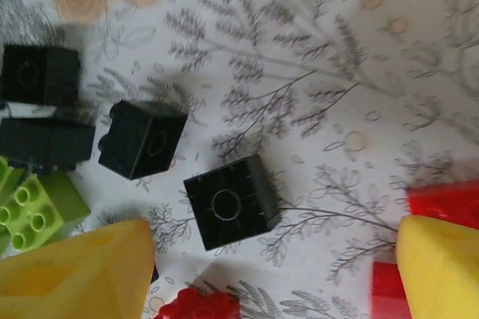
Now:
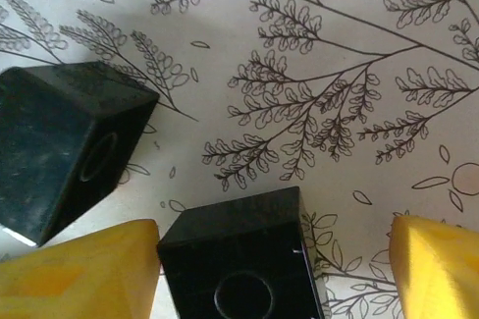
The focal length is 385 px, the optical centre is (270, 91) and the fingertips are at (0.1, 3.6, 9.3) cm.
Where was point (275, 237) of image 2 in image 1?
[238, 171]
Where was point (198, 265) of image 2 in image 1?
[203, 189]
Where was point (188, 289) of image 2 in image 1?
[199, 202]
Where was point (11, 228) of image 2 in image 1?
[118, 172]
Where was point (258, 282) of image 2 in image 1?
[232, 195]
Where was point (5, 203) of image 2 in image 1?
[116, 160]
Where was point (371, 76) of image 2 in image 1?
[292, 90]
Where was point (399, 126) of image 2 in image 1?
[311, 115]
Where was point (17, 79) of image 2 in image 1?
[119, 105]
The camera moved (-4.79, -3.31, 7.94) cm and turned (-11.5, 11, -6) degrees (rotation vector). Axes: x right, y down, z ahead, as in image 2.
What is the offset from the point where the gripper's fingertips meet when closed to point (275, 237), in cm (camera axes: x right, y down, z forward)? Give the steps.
Same point in image 1: (238, 171)
Lens distortion: small
With the camera's turn undone = (238, 171) rotated by (11.5, -11, 6) degrees = (158, 86)
Shift in y = 86 - 237 = -151 px
Pixels from centre = 86 - 91 = -5 px
Depth = (focal length × move down - pixels from centre × move ahead) / shift = (385 × (-3.31) - (-5) × 7.94) / (-151) = (-1274.35 - (-39.7)) / (-151) = -1234.65 / (-151) = 8.2 cm
Right of the camera = (x - centre x) × depth / focal length = (275 - 270) × 8.2 / 385 = 0.1 cm
Down from the camera = (y - centre y) × depth / focal length = (237 - 91) × 8.2 / 385 = 3.1 cm
Offset = (right, down, depth) - fingertips = (0.1, 3.1, 8.2) - (0.1, 3.6, 9.3) = (0.0, -0.5, -1.1) cm
Is that point where the fingertips would close? yes
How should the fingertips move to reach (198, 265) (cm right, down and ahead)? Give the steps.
Same point in image 1: (203, 189)
Lens distortion: small
With the camera's turn undone = (203, 189) rotated by (11.5, -11, 6) degrees = (120, 101)
Shift in y = 101 - 265 = -164 px
Pixels from centre = 101 - 91 = 10 px
Depth = (focal length × move down - pixels from centre × move ahead) / shift = (385 × (-3.31) - 10 × 7.94) / (-164) = (-1274.35 - 79.4) / (-164) = -1353.75 / (-164) = 8.3 cm
Right of the camera = (x - centre x) × depth / focal length = (198 - 270) × 8.3 / 385 = -1.6 cm
Down from the camera = (y - centre y) × depth / focal length = (265 - 91) × 8.3 / 385 = 3.8 cm
Offset = (right, down, depth) - fingertips = (-1.6, 3.8, 8.3) - (0.1, 3.6, 9.3) = (-1.7, 0.2, -1.0) cm
Is that point where the fingertips would close? yes
